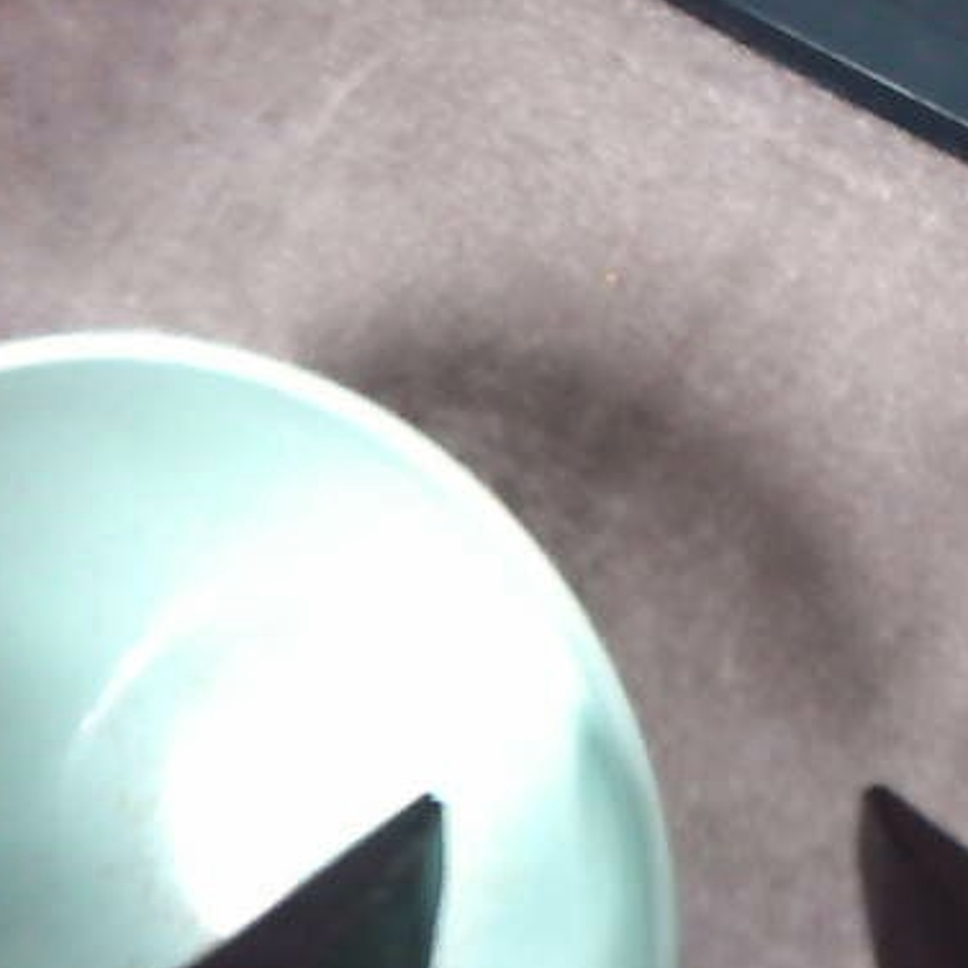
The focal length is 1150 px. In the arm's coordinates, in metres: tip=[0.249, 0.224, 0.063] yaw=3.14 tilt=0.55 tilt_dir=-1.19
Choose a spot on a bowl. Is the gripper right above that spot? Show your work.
Bowl: at (160, 612)
Where the gripper would land: (656, 829)
Error right in the image ≈ -0.075 m
Error up in the image ≈ 0.025 m
Image right, in the arm's axes = (cos(yaw), sin(yaw)) = (cos(3.14), sin(3.14)) = (-1.000, 0.002)
Image up, in the arm's axes = (-sin(yaw), cos(yaw)) = (-0.002, -1.000)
Move = error right · image right + error up · image up = -0.075 · (-1.000, 0.002) + 0.025 · (-0.002, -1.000) = (0.075, -0.025) m
New position = tip + move = (0.249, 0.224) + (0.075, -0.025) = (0.324, 0.199) m
Length of the move = √(0.075² + (-0.025)²) = 0.079 m
Lined up (within 0.02 m)? 0.079 ≥ 0.02, so no
